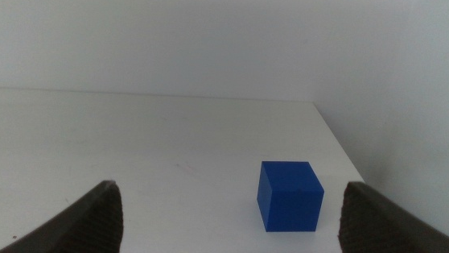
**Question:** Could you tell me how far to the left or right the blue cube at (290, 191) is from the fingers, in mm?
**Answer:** right by 63

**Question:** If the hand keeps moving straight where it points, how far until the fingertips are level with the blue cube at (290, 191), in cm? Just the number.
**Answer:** 18.6

